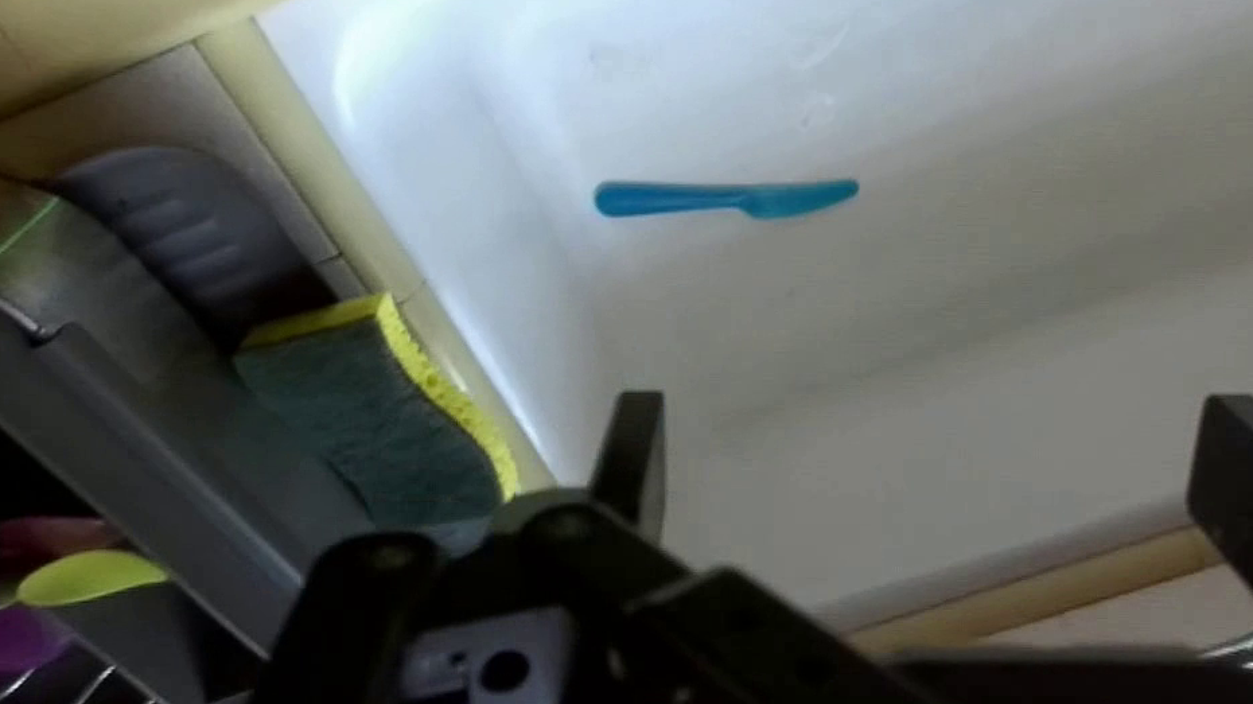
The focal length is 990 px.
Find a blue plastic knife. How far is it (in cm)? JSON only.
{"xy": [727, 198], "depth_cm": 65.3}
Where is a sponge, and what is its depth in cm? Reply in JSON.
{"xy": [388, 415], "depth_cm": 42.1}
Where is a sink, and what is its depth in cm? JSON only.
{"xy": [1014, 90], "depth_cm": 64.0}
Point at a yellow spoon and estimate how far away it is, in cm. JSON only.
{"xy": [92, 579], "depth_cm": 32.0}
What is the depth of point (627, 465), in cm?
13.0
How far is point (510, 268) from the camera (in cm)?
56.8
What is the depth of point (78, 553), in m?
0.328
